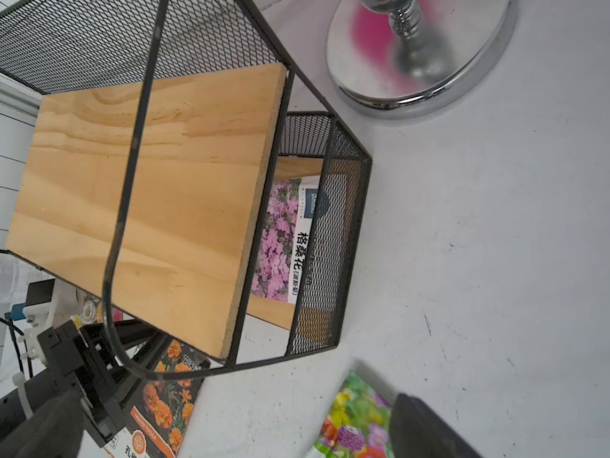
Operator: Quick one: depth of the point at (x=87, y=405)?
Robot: Depth: 22.6 cm.
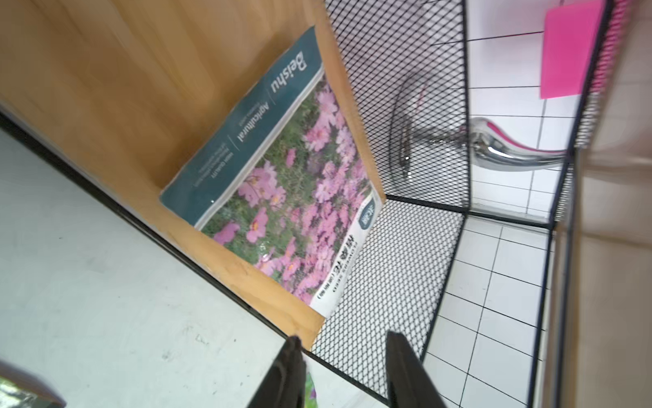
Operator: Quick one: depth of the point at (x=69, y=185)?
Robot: Depth: 10.1 cm.
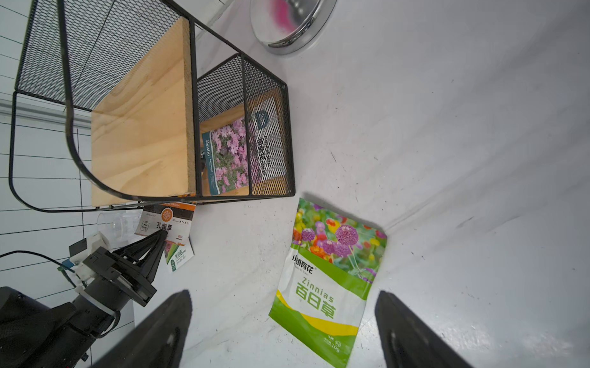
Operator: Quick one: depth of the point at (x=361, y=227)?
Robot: Depth: 25.9 cm.
